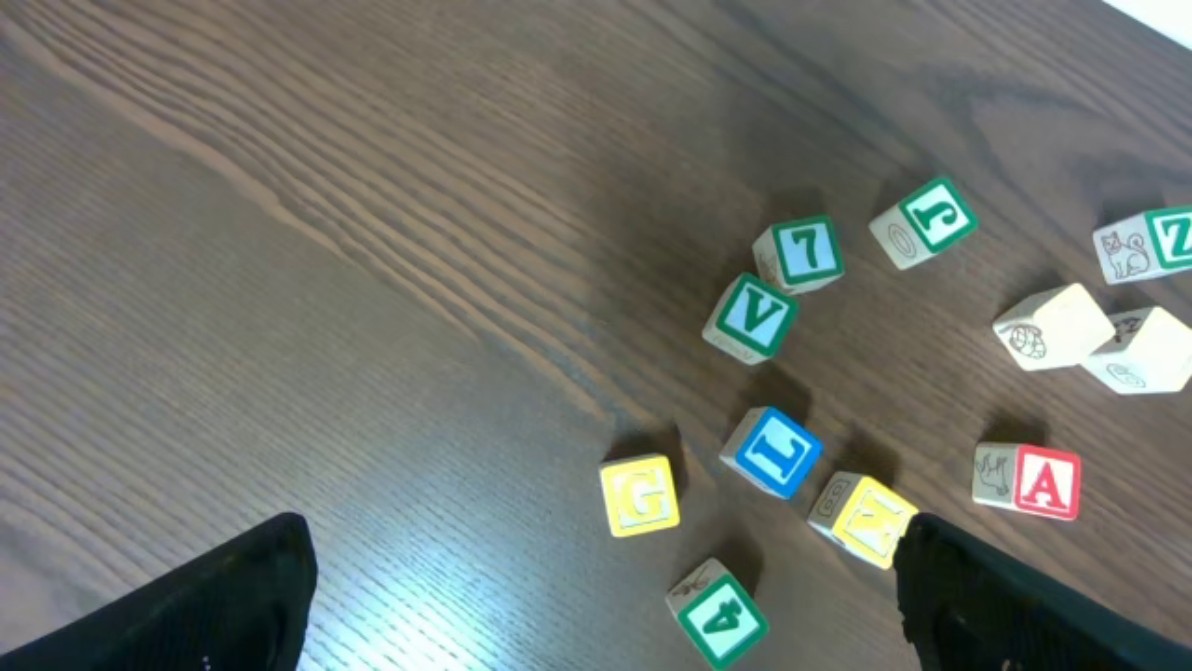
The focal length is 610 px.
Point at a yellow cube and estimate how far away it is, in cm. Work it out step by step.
Location: (636, 478)
Opposite edges: (632, 459), (647, 532)
Span in the image = sqrt((647 - 632)**2 + (532 - 459)**2) = 75 px
Actual span ~ 3.2 cm
Distance = focal length * actual span / span in the image = 610 * 3.2 / 75 = 26.0 cm
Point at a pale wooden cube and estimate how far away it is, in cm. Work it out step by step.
Location: (1140, 362)
Opposite edges: (1137, 310), (1137, 394)
Span in the image = 394 - 310 = 84 px
Actual span ~ 4.1 cm
Distance = focal length * actual span / span in the image = 610 * 4.1 / 84 = 29.8 cm
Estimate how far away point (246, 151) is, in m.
0.309
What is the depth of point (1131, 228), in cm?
29.7
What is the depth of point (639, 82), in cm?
32.3
